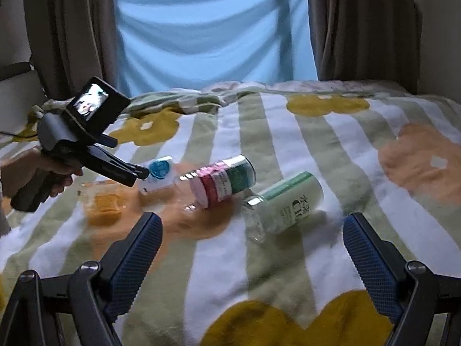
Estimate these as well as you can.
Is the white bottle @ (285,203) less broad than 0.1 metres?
yes

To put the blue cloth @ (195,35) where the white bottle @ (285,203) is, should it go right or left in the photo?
right

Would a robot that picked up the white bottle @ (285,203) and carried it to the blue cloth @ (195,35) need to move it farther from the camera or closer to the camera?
farther

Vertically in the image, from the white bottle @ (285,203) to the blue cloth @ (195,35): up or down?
up

